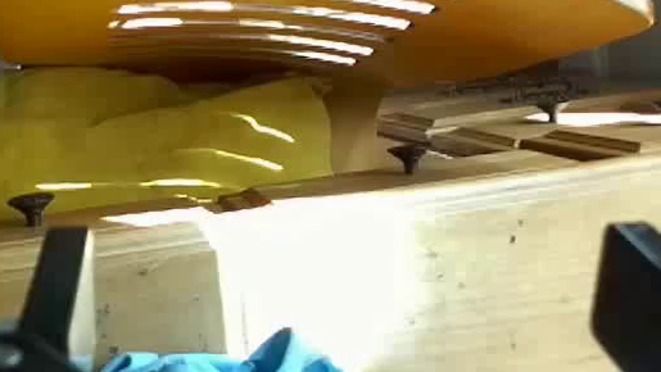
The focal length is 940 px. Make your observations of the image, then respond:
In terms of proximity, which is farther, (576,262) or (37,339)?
(576,262)

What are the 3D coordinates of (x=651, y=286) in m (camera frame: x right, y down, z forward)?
(0.047, 0.015, 0.153)

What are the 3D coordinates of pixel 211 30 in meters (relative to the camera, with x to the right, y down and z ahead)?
(-0.093, -0.121, 0.720)

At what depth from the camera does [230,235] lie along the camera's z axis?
589 millimetres

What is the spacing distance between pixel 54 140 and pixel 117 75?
9.2cm

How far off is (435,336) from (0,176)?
0.378 meters

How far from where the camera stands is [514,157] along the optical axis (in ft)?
2.446

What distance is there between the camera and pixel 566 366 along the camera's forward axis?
673 mm

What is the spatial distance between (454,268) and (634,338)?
1.581 ft

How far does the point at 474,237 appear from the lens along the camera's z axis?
0.640 m

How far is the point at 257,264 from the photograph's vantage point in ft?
1.951

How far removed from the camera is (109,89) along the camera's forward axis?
831 millimetres

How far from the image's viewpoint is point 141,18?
687 mm

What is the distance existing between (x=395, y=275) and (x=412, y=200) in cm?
4.9

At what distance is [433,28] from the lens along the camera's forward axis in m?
0.706

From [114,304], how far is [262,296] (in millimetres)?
93

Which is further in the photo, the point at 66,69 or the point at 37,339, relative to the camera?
the point at 66,69

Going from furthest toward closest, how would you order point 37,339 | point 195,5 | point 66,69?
point 66,69
point 195,5
point 37,339

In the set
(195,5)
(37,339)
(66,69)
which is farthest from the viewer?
(66,69)

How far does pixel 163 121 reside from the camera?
2.701 feet

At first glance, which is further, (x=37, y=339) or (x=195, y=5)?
(x=195, y=5)

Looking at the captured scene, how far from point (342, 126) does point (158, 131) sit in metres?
0.169

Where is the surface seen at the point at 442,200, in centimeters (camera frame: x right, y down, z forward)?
(7.0, 0.9, 63.1)
